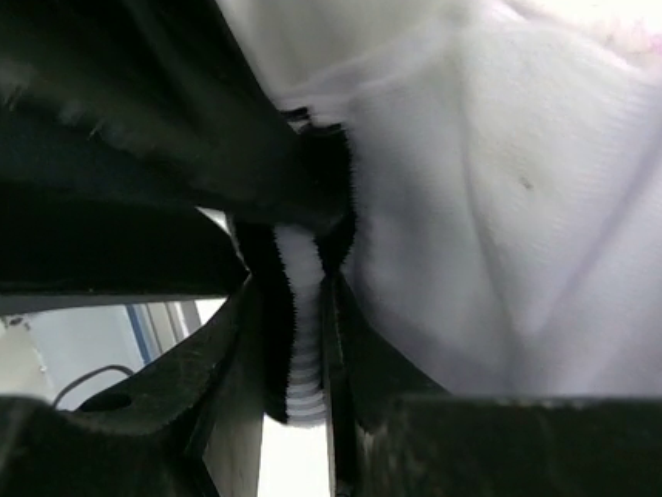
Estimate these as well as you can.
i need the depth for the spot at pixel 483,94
Estimated at 0.106 m.
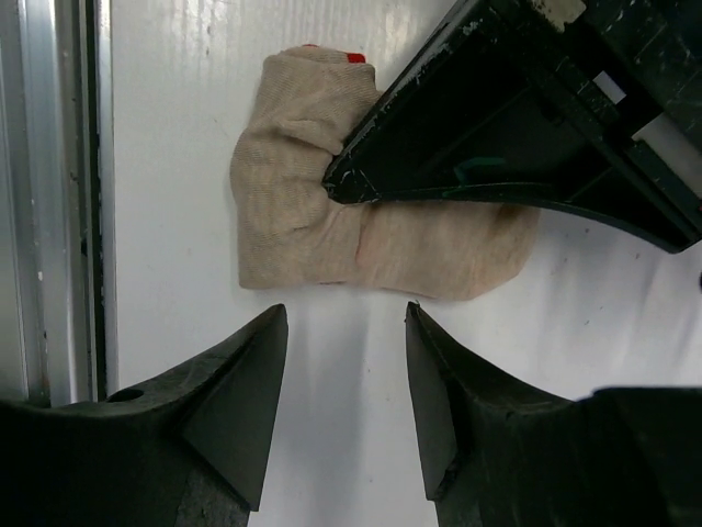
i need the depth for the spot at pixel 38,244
Estimated at 0.166 m.
